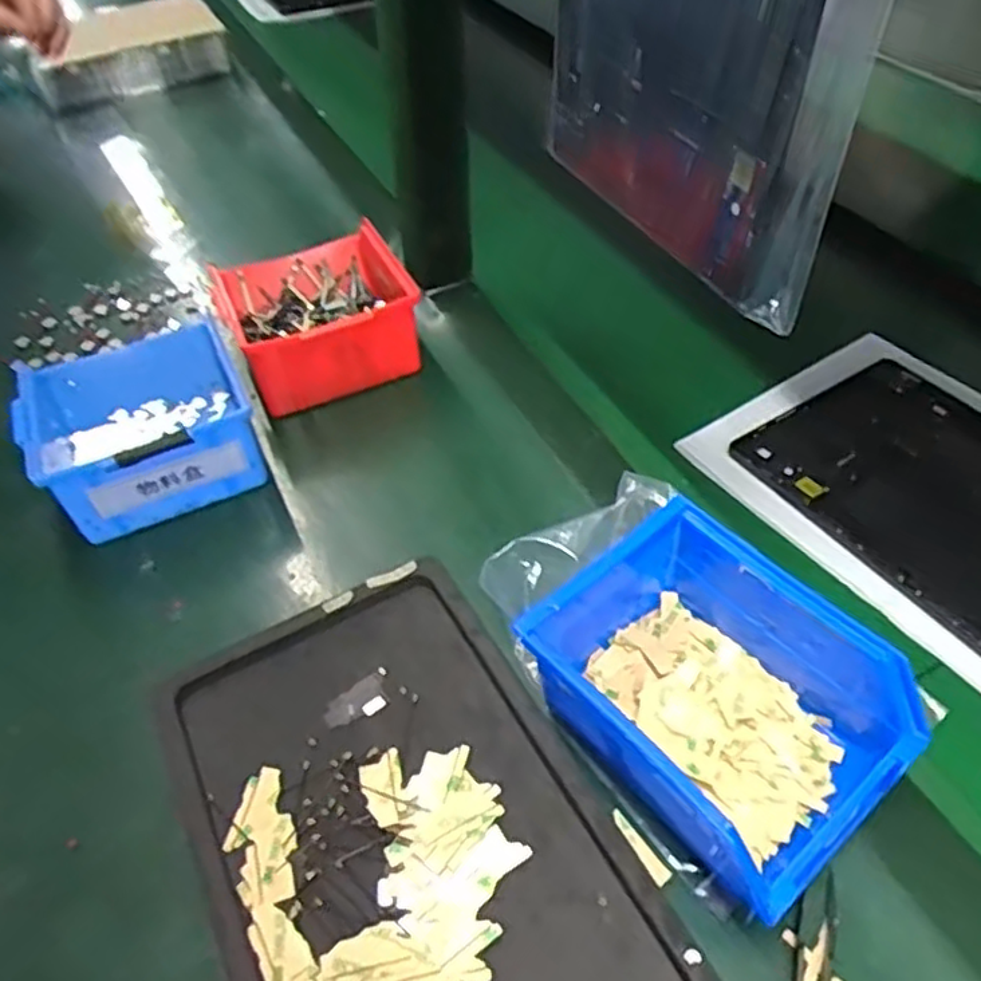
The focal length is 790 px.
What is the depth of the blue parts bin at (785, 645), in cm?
34.5
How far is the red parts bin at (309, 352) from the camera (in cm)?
57.4
